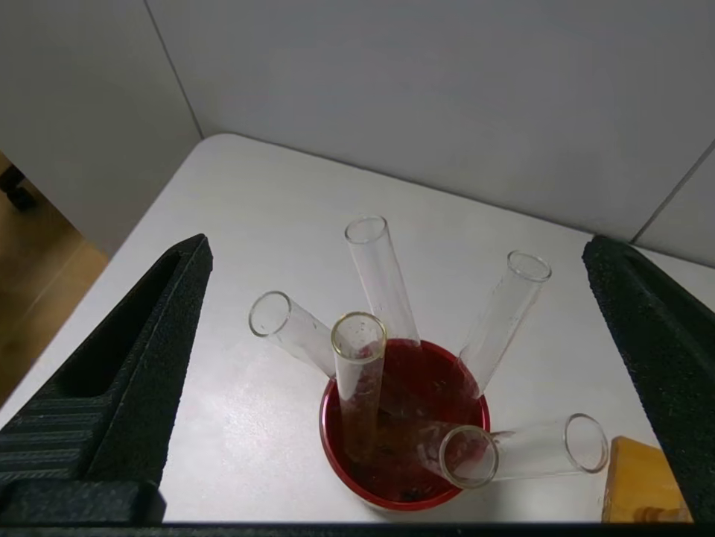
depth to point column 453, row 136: 36 centimetres
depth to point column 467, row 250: 39 centimetres
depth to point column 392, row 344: 26 centimetres
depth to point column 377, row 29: 31 centimetres
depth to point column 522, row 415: 32 centimetres
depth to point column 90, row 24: 42 centimetres
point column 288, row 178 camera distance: 44 centimetres
